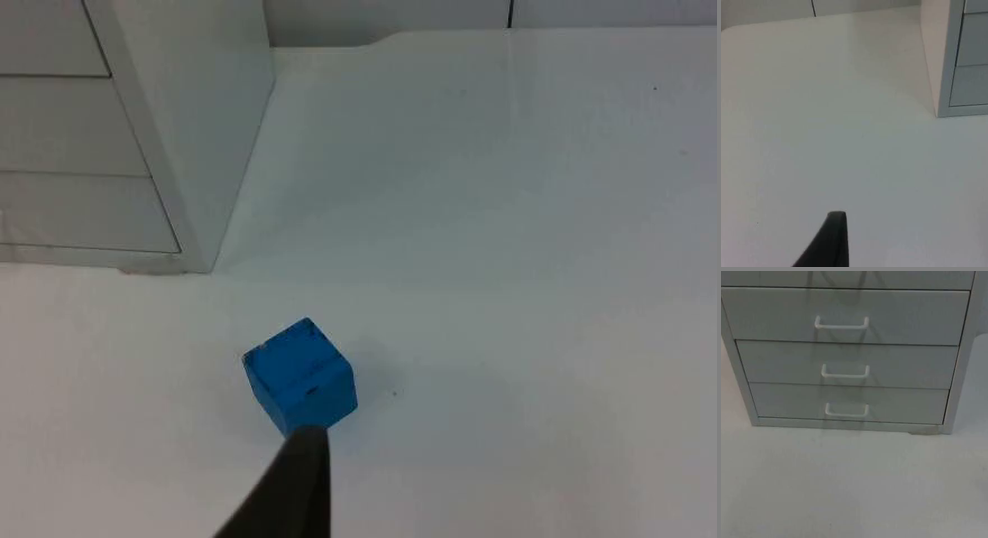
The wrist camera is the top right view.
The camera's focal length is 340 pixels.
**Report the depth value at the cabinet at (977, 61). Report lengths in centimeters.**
About 44.1 cm.

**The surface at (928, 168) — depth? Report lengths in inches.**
Roughly 18.2 in from the viewpoint.

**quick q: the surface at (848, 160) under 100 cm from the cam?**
yes

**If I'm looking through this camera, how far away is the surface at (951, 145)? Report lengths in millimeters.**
Approximately 484 mm.

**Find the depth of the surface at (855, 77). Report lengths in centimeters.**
Its depth is about 60.1 cm.

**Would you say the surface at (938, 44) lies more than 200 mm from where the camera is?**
yes

